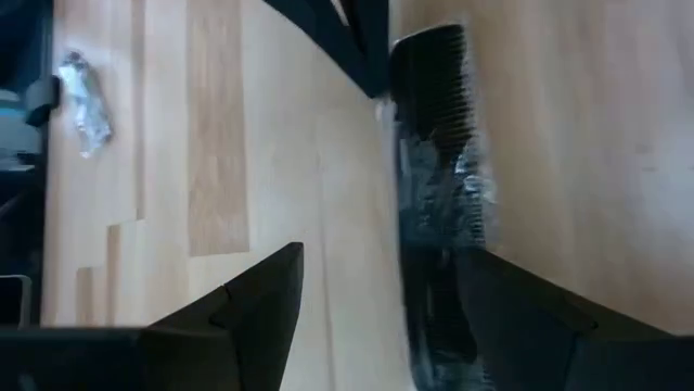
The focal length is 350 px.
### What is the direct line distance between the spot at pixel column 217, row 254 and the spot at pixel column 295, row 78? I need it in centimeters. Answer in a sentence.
The spot at pixel column 217, row 254 and the spot at pixel column 295, row 78 are 9.5 centimeters apart.

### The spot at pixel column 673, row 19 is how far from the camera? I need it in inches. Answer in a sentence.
The spot at pixel column 673, row 19 lies at roughly 3.7 inches from the camera.

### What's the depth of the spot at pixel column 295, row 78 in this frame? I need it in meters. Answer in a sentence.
In camera coordinates, the spot at pixel column 295, row 78 has a depth of 0.162 meters.

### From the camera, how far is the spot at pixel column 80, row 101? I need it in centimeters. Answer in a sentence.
From the lens, the spot at pixel column 80, row 101 is about 25.3 centimeters away.

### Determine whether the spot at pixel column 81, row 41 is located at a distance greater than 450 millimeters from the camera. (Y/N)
N.

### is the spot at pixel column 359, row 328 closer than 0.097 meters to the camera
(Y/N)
N.

